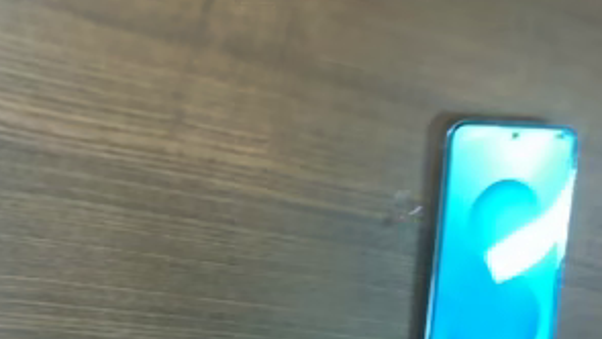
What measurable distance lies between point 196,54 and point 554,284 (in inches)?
7.97

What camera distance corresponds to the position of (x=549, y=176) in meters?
0.313

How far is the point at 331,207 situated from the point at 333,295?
0.128 feet

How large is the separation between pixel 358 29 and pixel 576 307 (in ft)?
0.611

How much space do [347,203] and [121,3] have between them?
0.412 feet

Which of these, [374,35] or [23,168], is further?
[374,35]

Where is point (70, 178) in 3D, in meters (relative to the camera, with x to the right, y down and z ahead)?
(-0.086, 0.003, 0.250)

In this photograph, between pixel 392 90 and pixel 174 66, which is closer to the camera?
pixel 174 66

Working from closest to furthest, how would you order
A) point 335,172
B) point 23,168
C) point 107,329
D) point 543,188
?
point 23,168, point 107,329, point 335,172, point 543,188

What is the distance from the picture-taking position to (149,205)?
10.30 inches

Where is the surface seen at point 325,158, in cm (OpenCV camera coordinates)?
(1.0, -0.5, 28.3)

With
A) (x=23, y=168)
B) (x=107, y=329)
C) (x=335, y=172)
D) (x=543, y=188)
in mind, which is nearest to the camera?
(x=23, y=168)

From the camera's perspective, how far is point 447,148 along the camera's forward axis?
0.296m

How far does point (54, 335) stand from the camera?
10.18 inches

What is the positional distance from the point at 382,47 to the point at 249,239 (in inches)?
3.89

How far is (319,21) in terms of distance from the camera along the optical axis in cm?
27.1

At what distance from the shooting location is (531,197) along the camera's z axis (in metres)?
0.312

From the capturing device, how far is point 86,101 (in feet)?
0.808

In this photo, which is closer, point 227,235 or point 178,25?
point 178,25

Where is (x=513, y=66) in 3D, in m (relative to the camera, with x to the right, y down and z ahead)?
(0.099, -0.049, 0.307)

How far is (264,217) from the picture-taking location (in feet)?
0.914

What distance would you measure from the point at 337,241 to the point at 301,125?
0.054 metres

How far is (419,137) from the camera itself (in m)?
0.297
